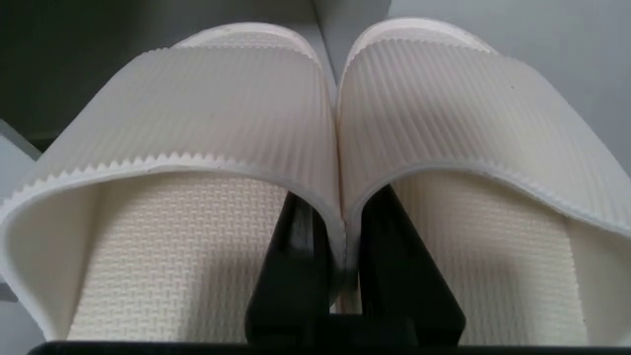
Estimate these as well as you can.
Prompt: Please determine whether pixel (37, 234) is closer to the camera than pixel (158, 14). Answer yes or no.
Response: yes

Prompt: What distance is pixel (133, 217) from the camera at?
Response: 11.7 cm

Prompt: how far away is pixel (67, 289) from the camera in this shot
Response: 10.9 cm

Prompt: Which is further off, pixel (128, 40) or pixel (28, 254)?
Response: pixel (128, 40)

